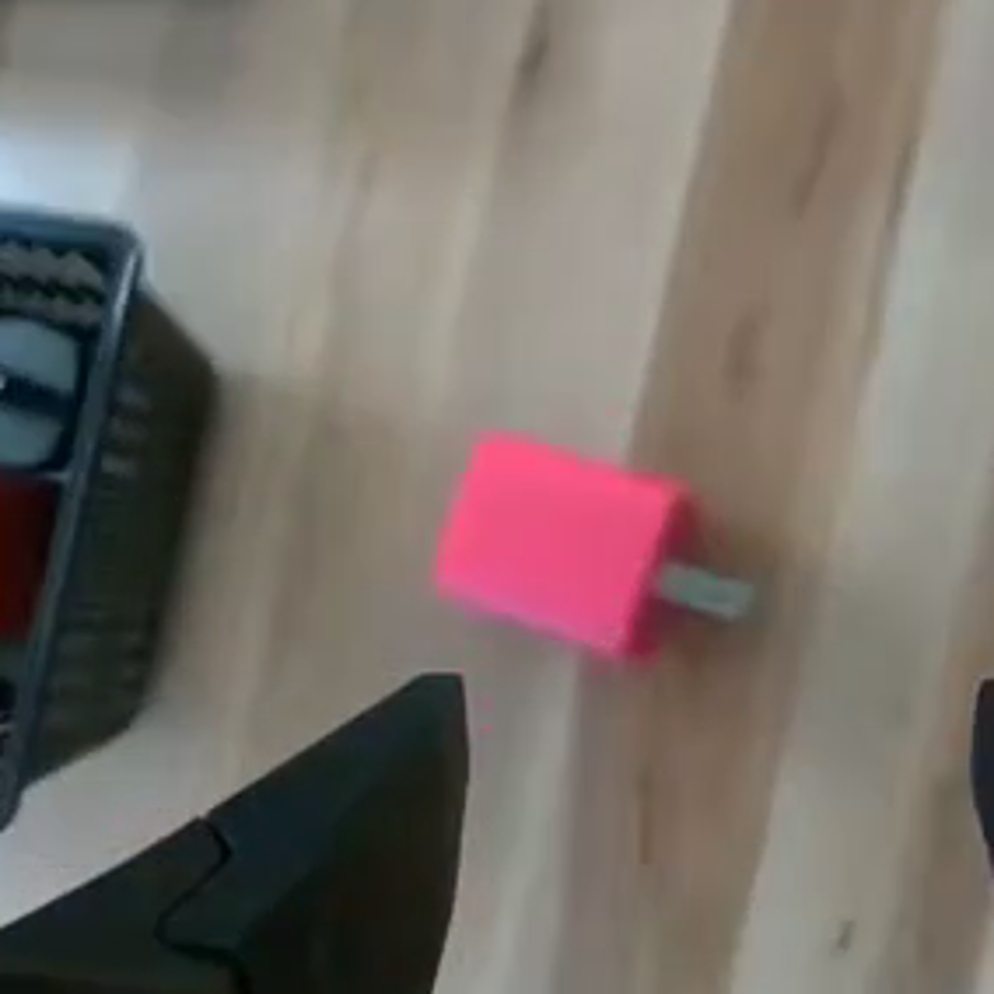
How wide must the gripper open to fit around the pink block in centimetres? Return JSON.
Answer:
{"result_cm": 3.8}
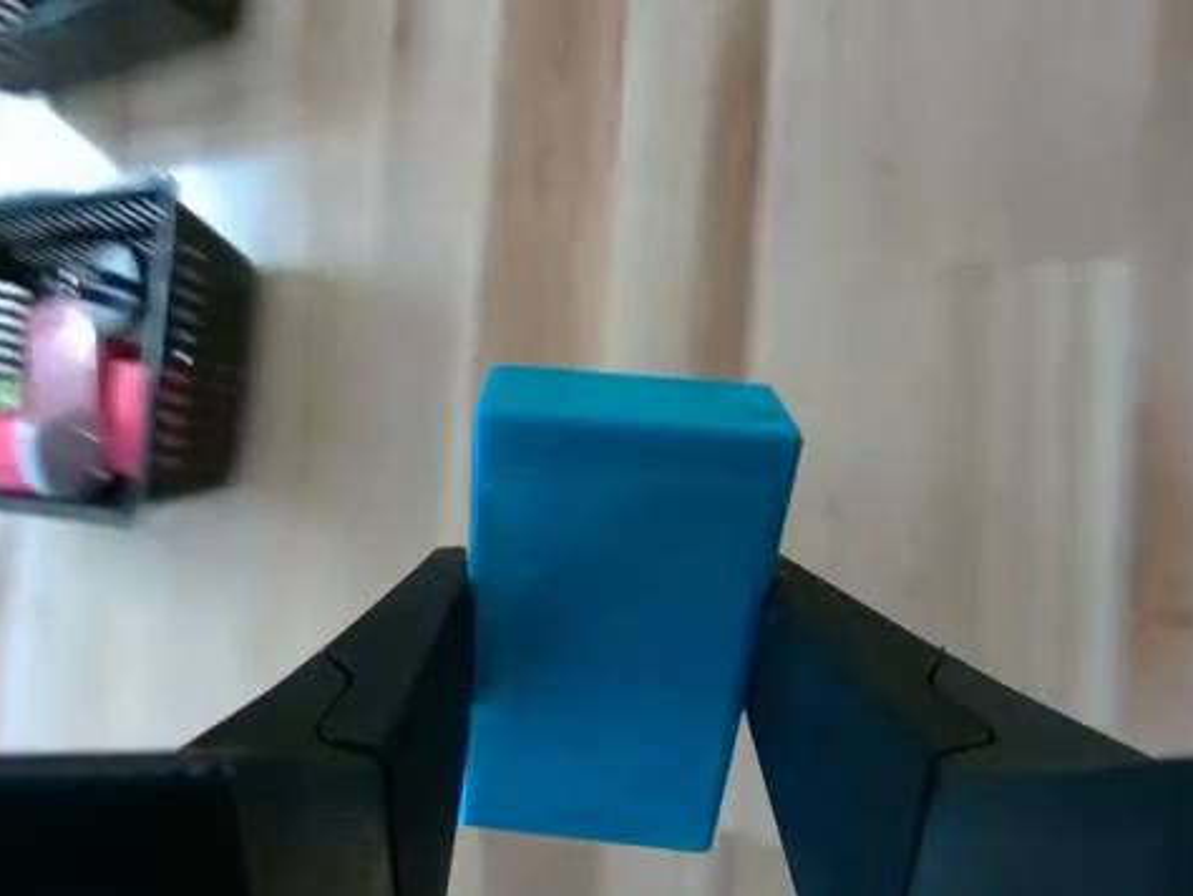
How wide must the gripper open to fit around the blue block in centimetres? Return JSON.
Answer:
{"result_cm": 3.2}
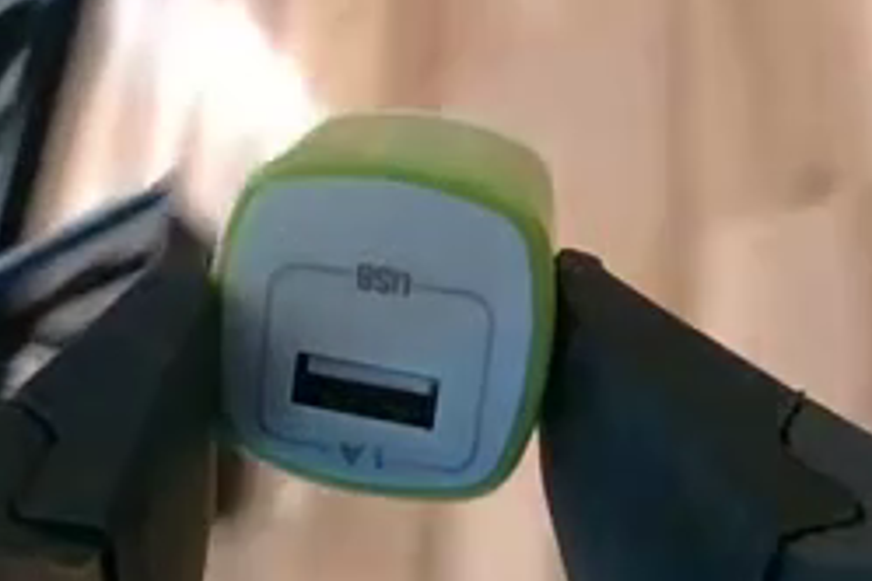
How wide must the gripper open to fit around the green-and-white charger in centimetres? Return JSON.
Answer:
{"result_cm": 2.7}
